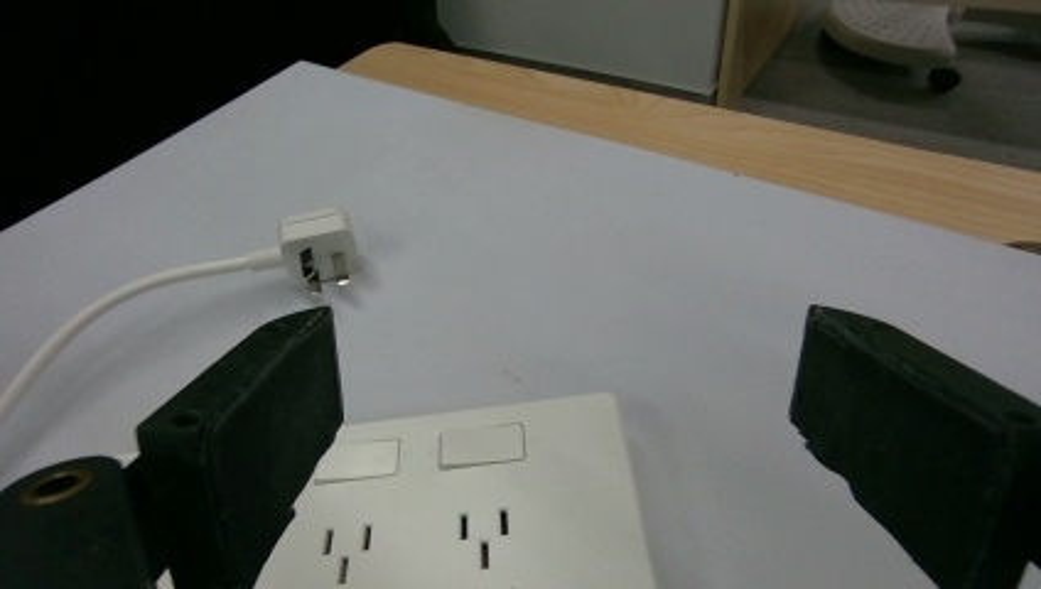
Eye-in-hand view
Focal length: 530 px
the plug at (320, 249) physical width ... 1.3 inches
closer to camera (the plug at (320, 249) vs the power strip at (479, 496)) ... The power strip
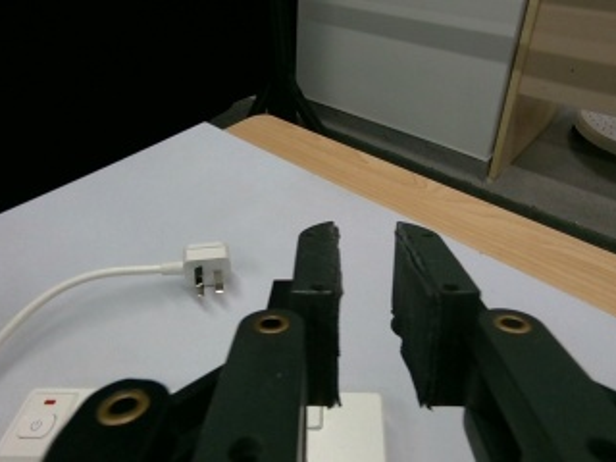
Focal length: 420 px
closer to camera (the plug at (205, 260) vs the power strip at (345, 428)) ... The power strip
